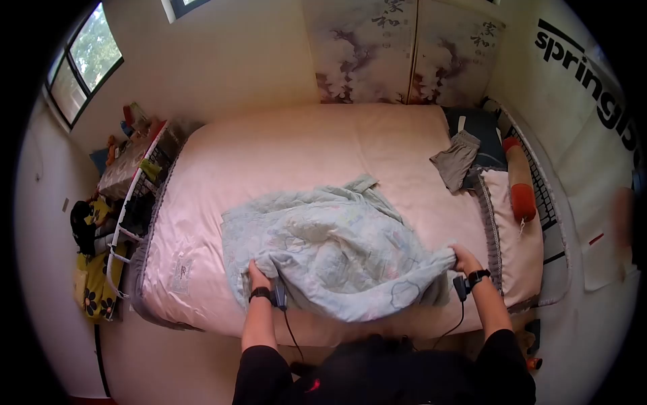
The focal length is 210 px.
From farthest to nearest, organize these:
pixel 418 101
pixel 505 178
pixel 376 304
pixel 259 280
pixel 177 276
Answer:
pixel 418 101 > pixel 177 276 > pixel 505 178 > pixel 376 304 > pixel 259 280

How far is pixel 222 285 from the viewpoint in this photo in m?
0.795

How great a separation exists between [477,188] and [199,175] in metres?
1.552

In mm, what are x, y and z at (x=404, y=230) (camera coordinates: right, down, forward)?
(294, 53, 783)

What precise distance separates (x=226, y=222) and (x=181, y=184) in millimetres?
527

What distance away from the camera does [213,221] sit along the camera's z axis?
37.28 inches

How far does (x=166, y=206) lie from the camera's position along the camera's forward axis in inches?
39.31

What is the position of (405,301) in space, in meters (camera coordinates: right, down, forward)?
(0.227, 0.254, 0.562)

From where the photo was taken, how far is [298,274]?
2.209 ft

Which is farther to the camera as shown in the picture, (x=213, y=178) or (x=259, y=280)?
(x=213, y=178)

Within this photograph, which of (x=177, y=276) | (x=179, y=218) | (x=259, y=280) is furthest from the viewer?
(x=179, y=218)

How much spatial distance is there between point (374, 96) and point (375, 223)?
92.0 cm

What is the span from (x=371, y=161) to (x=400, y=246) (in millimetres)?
505

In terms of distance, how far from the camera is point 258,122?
1248 mm

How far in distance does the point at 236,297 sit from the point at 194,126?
1374mm

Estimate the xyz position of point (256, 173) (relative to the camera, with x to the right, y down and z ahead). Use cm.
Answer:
(-40.6, -24.1, 106.7)

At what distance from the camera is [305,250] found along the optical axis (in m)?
0.857

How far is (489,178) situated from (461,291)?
0.636 meters

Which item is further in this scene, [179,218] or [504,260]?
[179,218]

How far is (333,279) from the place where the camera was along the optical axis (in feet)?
2.466

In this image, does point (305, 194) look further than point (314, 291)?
Yes

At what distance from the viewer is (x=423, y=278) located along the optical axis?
553mm

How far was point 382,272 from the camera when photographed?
27.90 inches
